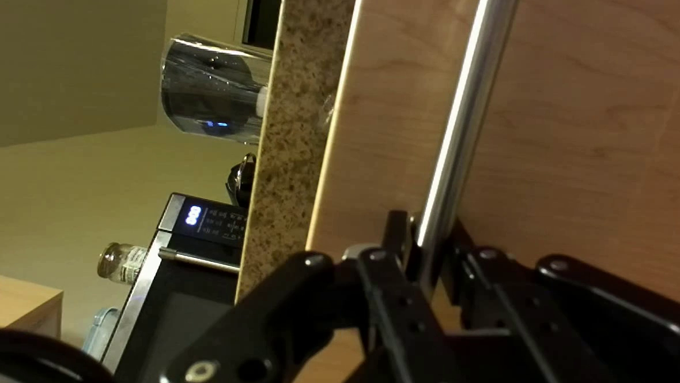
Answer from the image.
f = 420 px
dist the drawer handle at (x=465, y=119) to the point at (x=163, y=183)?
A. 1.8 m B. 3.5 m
B.
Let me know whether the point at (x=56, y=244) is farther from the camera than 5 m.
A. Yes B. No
B.
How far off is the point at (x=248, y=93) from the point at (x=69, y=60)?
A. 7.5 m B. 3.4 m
B.
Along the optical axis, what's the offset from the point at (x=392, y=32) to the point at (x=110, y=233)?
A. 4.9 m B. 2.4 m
B.
